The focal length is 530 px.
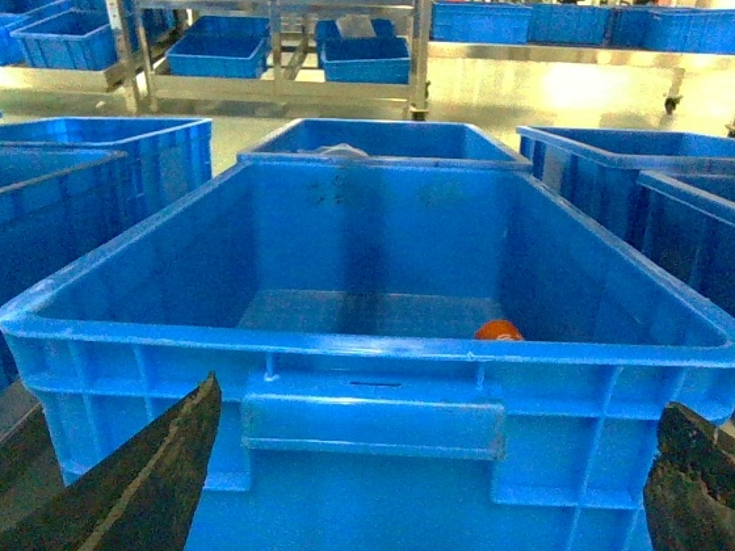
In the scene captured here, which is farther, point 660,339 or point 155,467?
point 660,339

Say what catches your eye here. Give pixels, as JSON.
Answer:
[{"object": "orange cap", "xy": [500, 332]}]

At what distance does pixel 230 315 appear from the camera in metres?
0.534

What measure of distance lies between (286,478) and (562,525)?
0.127 meters

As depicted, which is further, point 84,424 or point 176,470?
point 84,424

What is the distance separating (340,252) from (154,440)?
1.768 feet

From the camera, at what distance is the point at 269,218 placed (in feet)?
1.987

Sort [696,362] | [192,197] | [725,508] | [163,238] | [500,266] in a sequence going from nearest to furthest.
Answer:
1. [725,508]
2. [696,362]
3. [163,238]
4. [192,197]
5. [500,266]

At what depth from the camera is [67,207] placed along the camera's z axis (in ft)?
1.701

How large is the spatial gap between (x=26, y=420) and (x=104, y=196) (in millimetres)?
292

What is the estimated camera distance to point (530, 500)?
0.229 m

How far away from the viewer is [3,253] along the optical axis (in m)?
0.425

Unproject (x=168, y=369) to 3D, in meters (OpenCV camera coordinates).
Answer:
(-0.081, 0.038, 0.214)

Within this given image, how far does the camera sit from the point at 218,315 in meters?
0.493

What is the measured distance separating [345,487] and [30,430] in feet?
0.908

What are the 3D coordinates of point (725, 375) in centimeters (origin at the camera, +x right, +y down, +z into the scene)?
(14.4, 4.1, 21.1)

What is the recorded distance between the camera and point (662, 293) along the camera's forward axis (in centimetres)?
27.2

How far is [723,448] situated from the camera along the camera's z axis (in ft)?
0.271
